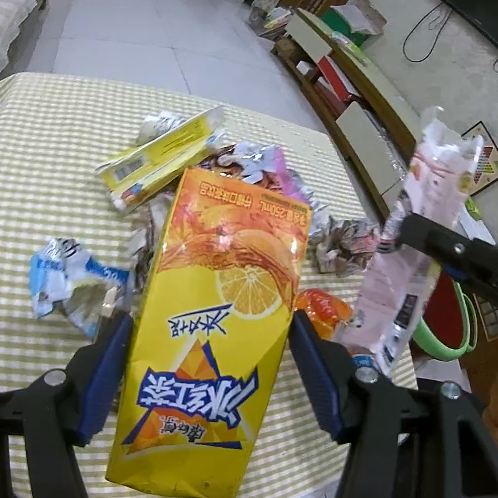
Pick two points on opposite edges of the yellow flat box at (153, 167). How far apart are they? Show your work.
Actual size ≈ 11.7 cm
Edges: (108, 191), (219, 133)
Size in pixels = √((219 − 108)² + (191 − 133)²) = 125 px
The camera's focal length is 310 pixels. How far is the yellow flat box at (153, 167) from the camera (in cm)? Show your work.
Distance = focal length × actual size ÷ size in pixels = 310 × 11.7 ÷ 125 = 29.0 cm
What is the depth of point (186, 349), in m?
0.10
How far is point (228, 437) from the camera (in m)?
0.09
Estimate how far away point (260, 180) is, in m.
0.30
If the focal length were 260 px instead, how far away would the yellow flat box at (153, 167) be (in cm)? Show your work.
Distance = focal length × actual size ÷ size in pixels = 260 × 11.7 ÷ 125 = 24.3 cm
